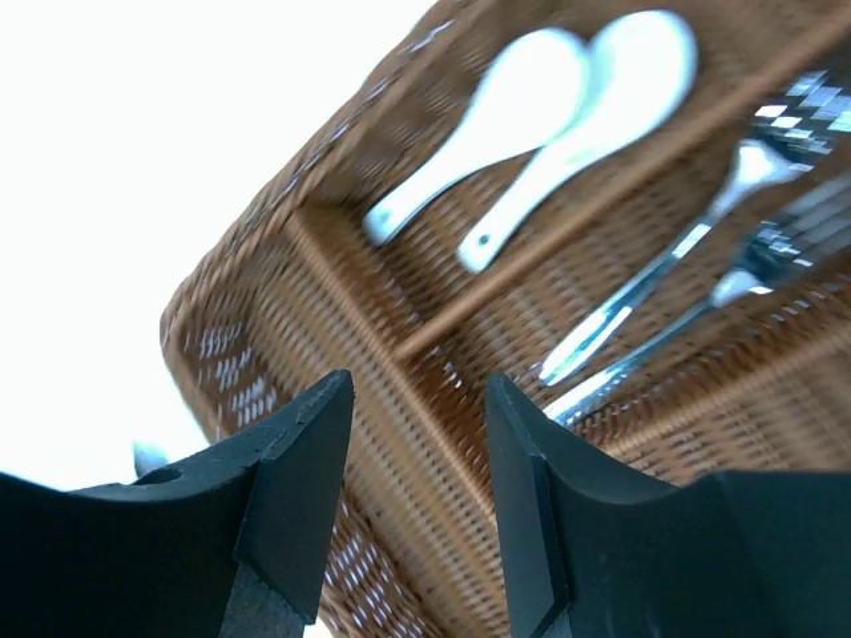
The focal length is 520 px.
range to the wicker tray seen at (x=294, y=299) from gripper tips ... 19 centimeters.
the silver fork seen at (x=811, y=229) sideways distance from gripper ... Right: 16 centimeters.
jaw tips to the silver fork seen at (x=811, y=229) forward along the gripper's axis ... 9 centimeters.
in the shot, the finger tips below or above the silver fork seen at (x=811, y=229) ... Below.
